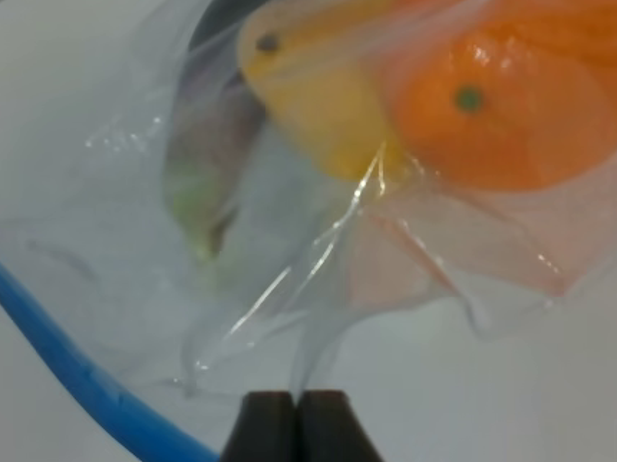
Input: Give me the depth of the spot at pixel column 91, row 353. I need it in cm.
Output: 43.6 centimetres
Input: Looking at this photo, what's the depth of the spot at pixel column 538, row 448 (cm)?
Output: 27.9 centimetres
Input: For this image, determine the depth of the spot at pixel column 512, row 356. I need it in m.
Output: 0.291 metres
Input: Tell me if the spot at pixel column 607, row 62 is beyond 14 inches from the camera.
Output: No
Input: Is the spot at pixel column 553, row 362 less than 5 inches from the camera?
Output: No
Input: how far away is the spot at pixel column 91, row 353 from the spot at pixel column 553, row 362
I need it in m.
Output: 0.243 metres
